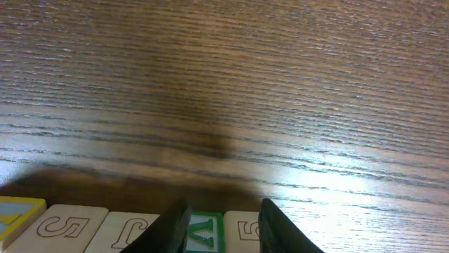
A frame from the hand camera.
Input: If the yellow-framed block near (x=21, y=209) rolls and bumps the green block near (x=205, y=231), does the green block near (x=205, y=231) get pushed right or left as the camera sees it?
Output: right
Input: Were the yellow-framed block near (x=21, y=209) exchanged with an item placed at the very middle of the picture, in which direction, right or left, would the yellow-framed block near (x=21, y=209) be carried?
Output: right
